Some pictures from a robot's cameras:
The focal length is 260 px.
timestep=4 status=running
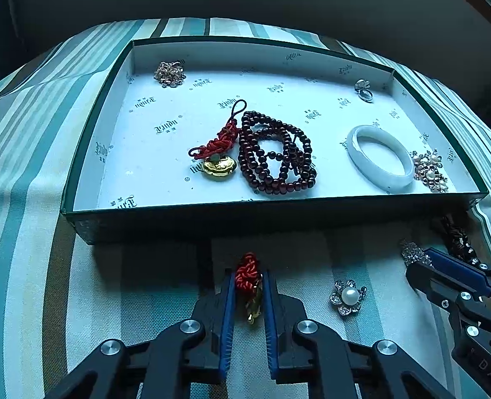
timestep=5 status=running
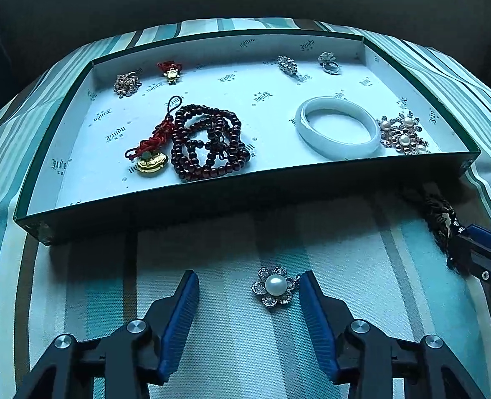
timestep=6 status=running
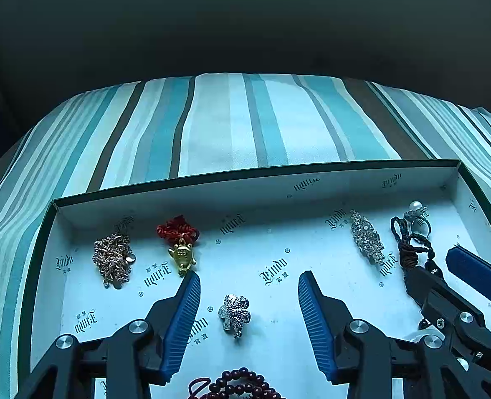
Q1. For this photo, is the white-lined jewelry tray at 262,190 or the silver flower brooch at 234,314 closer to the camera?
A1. The silver flower brooch

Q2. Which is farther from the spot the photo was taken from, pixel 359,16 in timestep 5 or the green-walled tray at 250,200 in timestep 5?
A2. Pixel 359,16 in timestep 5

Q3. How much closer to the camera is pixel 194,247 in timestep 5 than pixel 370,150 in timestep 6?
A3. 9.4 cm

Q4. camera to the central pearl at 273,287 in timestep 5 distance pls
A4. 11.7 cm

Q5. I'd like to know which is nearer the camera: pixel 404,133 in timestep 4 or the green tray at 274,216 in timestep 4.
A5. The green tray at 274,216 in timestep 4

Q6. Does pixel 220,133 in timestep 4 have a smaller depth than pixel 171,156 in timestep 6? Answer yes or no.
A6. Yes

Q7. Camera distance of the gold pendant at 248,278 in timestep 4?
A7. 12.0 cm

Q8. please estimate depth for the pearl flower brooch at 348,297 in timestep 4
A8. 12.5 cm

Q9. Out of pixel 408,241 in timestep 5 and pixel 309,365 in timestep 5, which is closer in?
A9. Pixel 309,365 in timestep 5

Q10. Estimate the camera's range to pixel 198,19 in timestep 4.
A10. 40.5 cm

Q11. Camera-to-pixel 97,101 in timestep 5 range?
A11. 22.6 cm

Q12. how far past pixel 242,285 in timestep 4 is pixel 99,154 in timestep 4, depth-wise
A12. 3.0 cm

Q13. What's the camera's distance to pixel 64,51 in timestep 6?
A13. 44.2 cm

